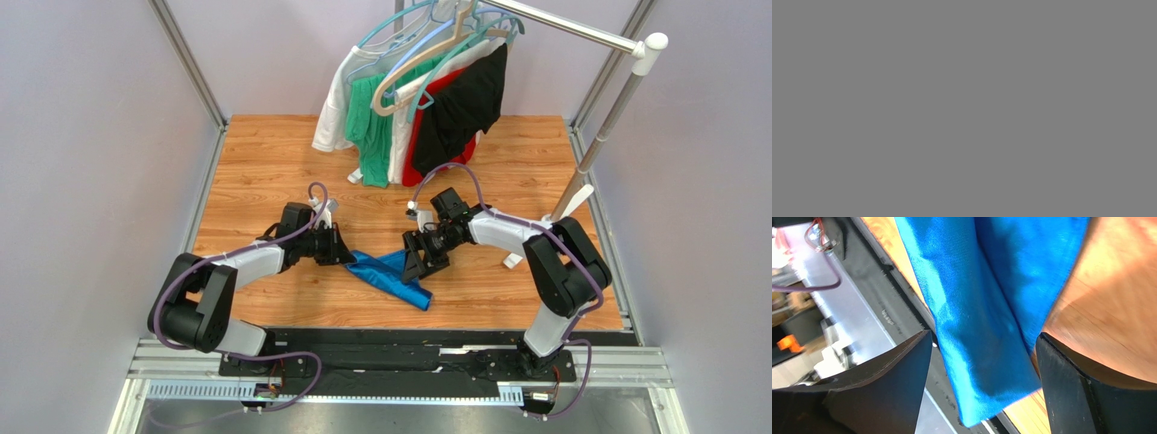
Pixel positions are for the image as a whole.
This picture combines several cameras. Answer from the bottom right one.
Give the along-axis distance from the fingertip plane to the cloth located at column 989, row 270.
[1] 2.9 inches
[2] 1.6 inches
2
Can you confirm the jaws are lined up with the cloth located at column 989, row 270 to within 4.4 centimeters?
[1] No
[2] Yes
2
